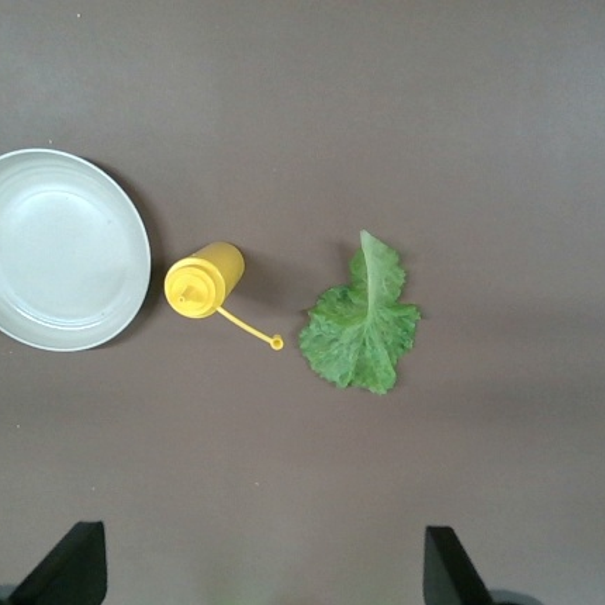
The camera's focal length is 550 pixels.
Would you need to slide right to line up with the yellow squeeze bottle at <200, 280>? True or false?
False.

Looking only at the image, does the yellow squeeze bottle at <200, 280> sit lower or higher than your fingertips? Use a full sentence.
In the image, the yellow squeeze bottle at <200, 280> appears higher than the fingertips.

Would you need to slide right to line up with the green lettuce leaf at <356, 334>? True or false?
True.

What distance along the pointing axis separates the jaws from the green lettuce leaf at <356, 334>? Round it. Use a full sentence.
The gripper's remaining advance to be level with the green lettuce leaf at <356, 334> is 39 cm.

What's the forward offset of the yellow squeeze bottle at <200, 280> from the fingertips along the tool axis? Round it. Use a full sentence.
Counting only the direction the gripper points, the yellow squeeze bottle at <200, 280> is ahead of the jaw tips by 25 cm.

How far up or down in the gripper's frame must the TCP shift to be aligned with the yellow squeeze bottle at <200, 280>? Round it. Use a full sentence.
The up/down offset of the yellow squeeze bottle at <200, 280> from the tool axis, in the tool frame, is 8 cm up.

